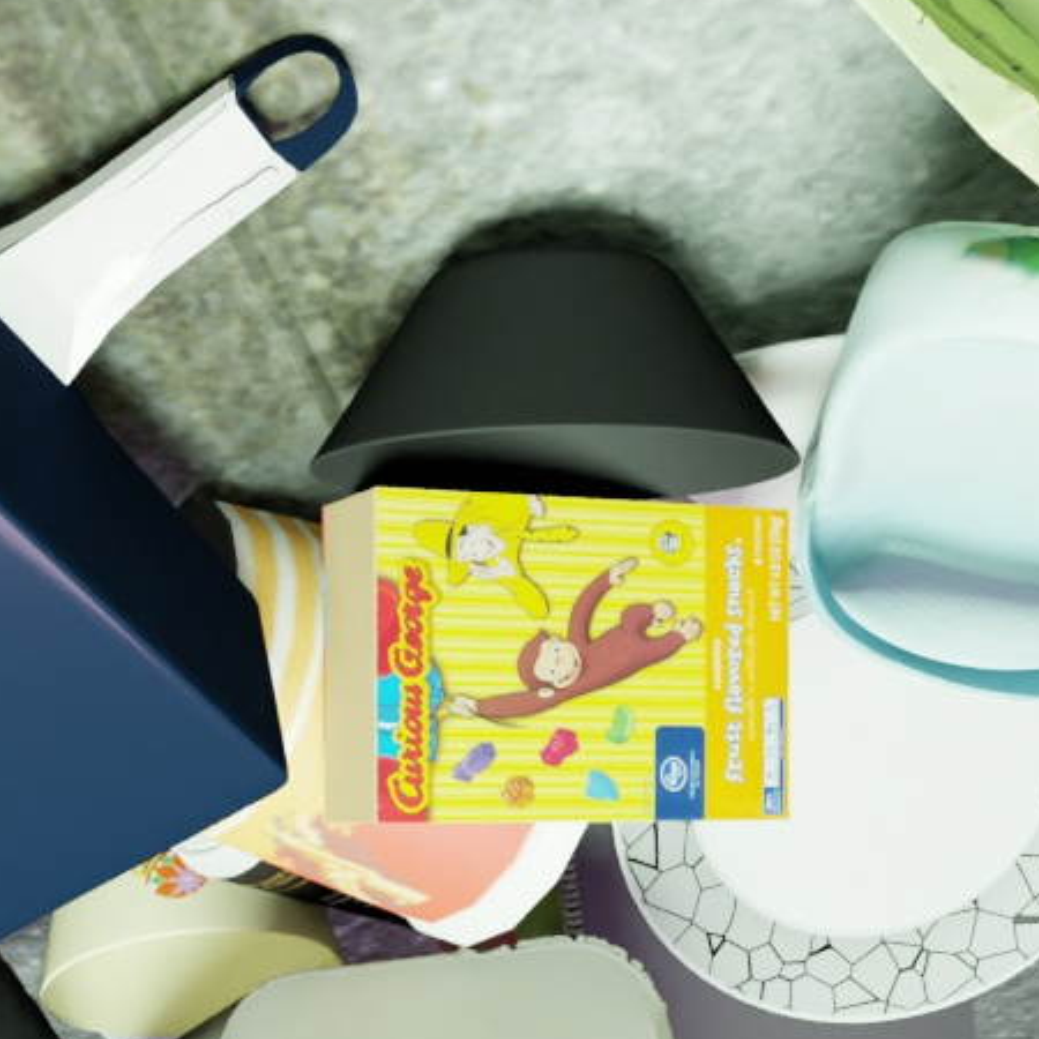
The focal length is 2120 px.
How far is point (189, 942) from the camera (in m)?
0.792
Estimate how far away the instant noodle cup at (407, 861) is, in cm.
65.3
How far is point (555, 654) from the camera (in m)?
0.575
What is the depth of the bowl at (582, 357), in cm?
53.9
